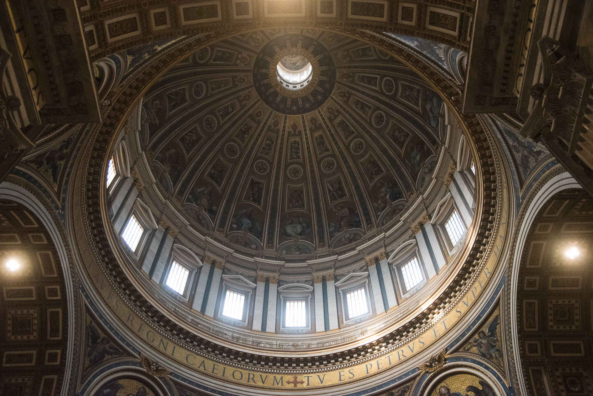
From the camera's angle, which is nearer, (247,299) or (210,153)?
(247,299)

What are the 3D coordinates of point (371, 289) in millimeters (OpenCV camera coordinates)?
(3980, 4843, 24078)

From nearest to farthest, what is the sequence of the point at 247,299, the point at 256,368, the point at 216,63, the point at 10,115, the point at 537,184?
the point at 10,115
the point at 537,184
the point at 256,368
the point at 247,299
the point at 216,63

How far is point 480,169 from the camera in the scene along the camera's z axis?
16.7 metres

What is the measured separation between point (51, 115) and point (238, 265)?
17.7 metres

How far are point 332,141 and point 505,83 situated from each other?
75.8ft

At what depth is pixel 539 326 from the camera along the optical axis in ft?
50.6

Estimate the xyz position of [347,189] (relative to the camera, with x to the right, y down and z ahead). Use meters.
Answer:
(3.58, -0.63, 31.98)

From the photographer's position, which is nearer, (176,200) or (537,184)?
(537,184)

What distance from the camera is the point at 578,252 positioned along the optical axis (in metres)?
15.1

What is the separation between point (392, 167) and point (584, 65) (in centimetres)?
2238

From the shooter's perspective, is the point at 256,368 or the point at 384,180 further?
the point at 384,180

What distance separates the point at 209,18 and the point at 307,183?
2102 cm

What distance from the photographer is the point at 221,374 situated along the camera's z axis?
62.5 ft

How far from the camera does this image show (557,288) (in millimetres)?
15500

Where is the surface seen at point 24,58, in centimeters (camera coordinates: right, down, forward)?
(-553, -283, 927)

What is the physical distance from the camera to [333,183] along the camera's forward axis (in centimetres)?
3269

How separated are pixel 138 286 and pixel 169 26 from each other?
11.0 meters

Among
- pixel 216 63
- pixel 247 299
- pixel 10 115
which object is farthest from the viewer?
pixel 216 63

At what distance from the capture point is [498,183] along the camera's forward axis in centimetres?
1658

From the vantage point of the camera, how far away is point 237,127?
109 ft

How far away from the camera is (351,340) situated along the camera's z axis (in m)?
20.9

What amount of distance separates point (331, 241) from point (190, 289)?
10378mm
